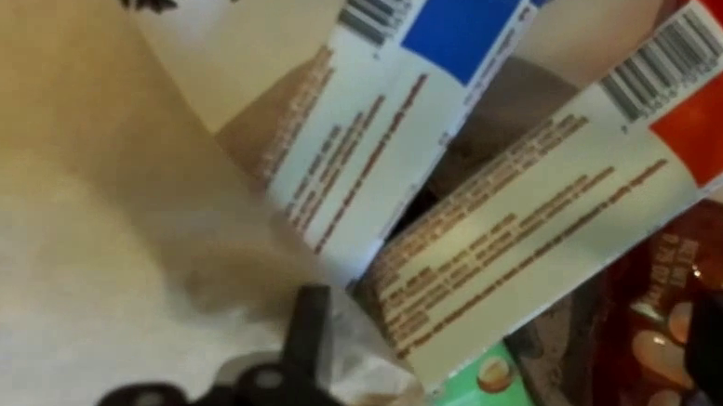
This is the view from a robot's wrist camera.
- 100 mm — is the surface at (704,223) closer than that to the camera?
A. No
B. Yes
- A
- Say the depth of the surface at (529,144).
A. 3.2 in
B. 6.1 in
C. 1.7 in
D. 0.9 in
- B
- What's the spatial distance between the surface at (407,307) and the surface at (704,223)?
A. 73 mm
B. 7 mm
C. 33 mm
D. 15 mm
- A
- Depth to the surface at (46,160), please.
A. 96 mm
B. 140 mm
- B
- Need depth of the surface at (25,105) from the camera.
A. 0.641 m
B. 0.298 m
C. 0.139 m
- C
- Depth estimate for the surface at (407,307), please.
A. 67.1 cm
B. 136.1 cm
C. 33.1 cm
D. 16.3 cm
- D
